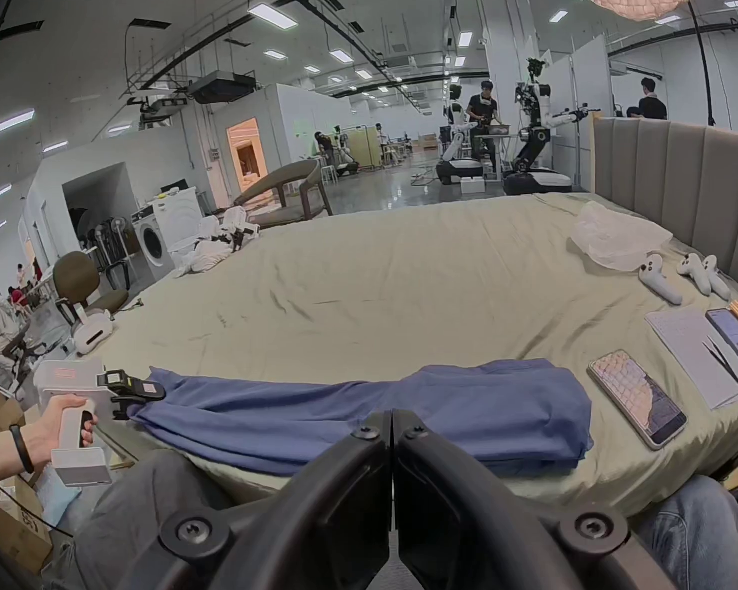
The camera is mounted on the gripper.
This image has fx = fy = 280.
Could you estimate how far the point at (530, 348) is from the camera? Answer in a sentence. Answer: In this image, the depth of the point at (530, 348) is roughly 35.6 centimeters.
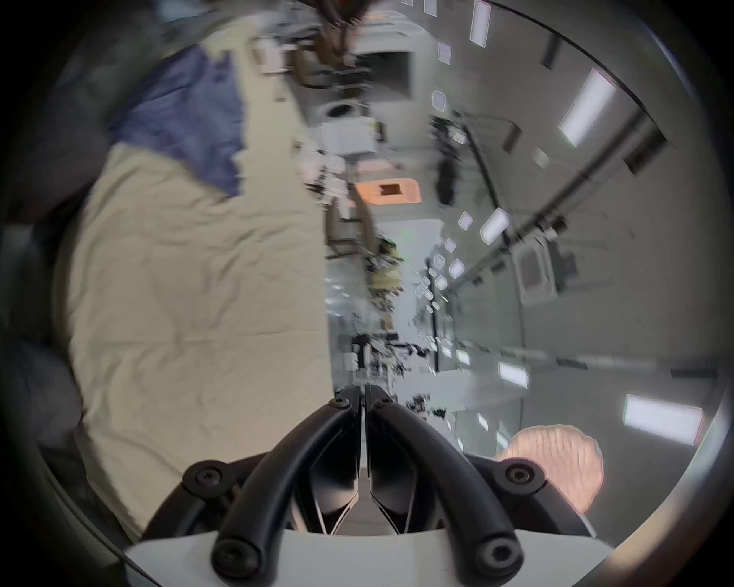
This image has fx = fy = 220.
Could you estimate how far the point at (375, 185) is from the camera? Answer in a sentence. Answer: In this image, the depth of the point at (375, 185) is roughly 735.7 centimeters.
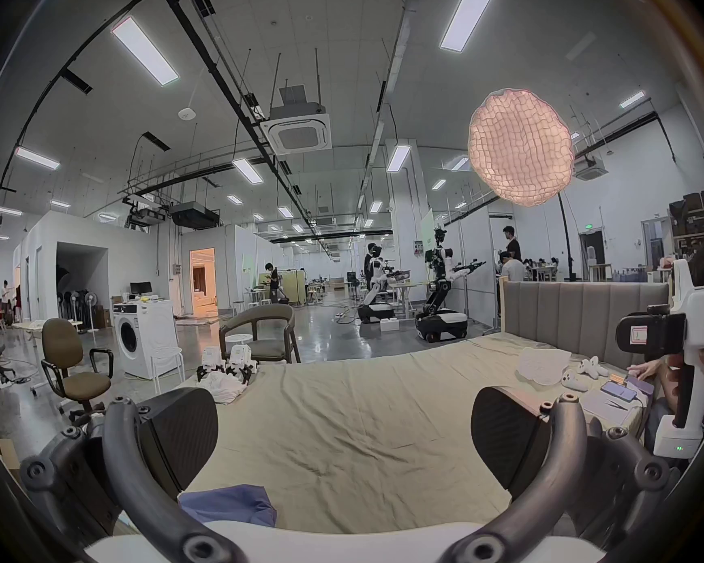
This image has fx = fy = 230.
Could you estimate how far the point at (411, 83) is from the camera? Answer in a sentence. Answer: In this image, the depth of the point at (411, 83) is roughly 375.5 centimeters.
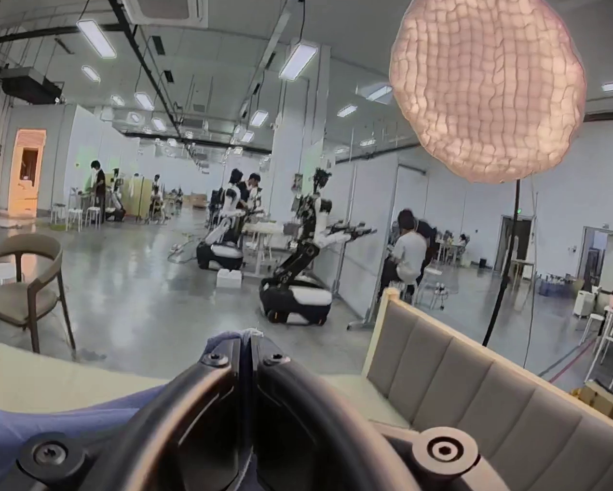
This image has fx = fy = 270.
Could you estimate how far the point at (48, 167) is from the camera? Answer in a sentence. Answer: In this image, the depth of the point at (48, 167) is roughly 437.8 centimeters.
